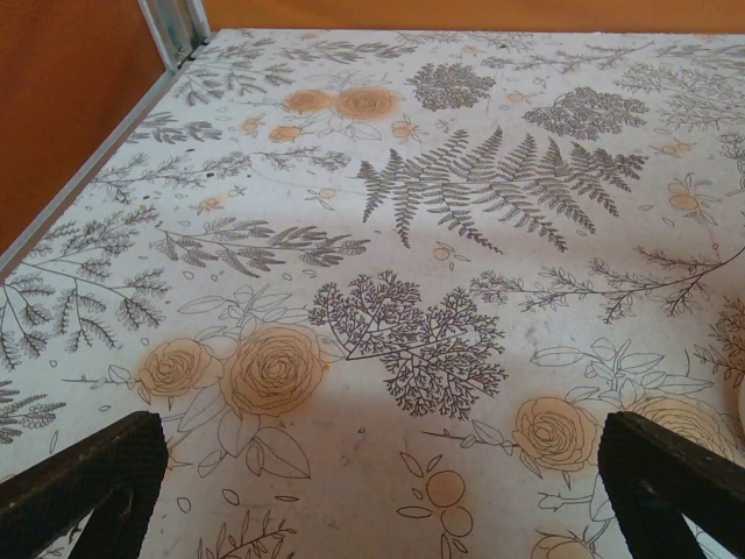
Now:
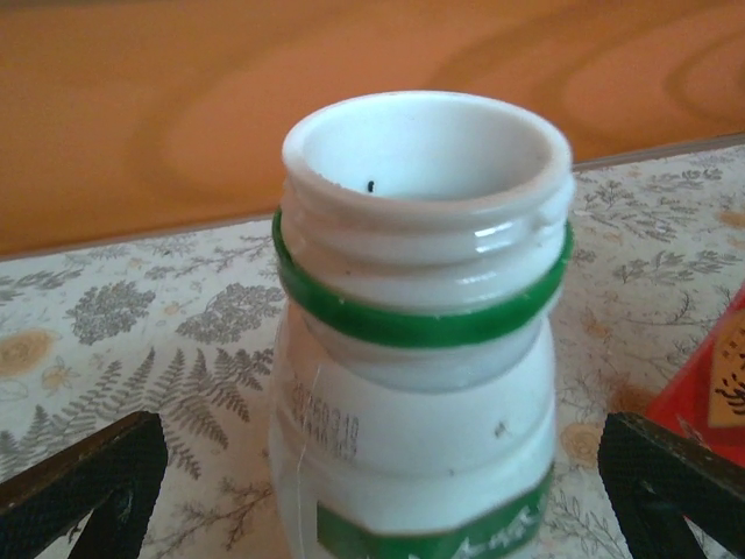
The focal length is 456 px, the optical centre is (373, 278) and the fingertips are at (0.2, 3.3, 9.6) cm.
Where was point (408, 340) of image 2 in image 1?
out of view
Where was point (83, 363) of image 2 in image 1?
[429, 125]
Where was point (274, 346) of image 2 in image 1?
[642, 154]
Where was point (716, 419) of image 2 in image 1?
out of view
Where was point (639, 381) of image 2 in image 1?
out of view
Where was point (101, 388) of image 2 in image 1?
[450, 149]
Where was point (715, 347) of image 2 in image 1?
out of view
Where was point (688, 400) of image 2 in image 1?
out of view
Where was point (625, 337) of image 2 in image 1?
out of view
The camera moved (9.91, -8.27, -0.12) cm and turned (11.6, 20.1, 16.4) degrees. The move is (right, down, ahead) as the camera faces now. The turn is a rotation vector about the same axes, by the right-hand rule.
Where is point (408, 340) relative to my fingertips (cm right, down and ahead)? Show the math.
In image 1: out of view, so can't triangulate
Depth ≈ 10.2 cm
Right of the camera = (x - centre x) * depth / focal length = (408 - 373) * 10.2 / 456 = 0.8 cm
Down from the camera = (y - centre y) * depth / focal length = (340 - 278) * 10.2 / 456 = 1.4 cm
Offset = (right, down, depth) - fingertips = (0.8, 1.4, 10.2) - (0.2, 3.3, 9.6) = (0.6, -1.9, 0.6) cm
If I closed now, would that point be between the fingertips? maybe
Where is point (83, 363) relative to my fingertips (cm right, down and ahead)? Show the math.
In image 1: (429, 125)
Lens distortion: small
Corrected for the turn = (429, 125) rotated by (-11.6, -20.1, -16.4) degrees = (237, 232)
Parallax in x = 237 - 83 = 154 px
Pixels from centre = 237 - 373 = -136 px
Depth = (focal length * move right - pixels from centre * move ahead) / parallax = (456 * 9.91 - (-136) * (-0.12)) / 154 = (4518.96 - 16.32) / 154 = 4502.64 / 154 = 29.2 cm
Right of the camera ≈ -18.8 cm
Down from the camera ≈ 5.5 cm
Offset = (right, down, depth) - fingertips = (-18.8, 5.5, 29.2) - (0.2, 3.3, 9.6) = (-19.0, 2.2, 19.6) cm
If I closed now, would that point be between the fingertips? no
